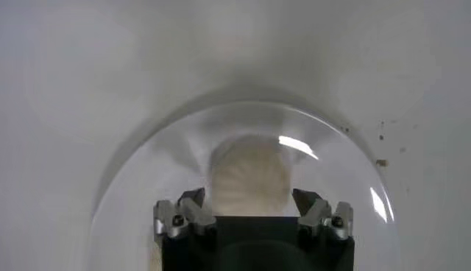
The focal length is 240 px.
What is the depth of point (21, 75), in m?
0.228
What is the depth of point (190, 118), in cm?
22.6
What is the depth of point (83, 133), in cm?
23.5
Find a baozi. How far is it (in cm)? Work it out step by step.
Location: (249, 177)
Endpoints: (210, 176), (289, 176)
Size in pixels = 289 − 210 = 79 px
Actual size ≈ 8.1 cm
Depth = focal length × actual size ÷ size in pixels = 240 × 8.1 ÷ 79 = 24.6 cm
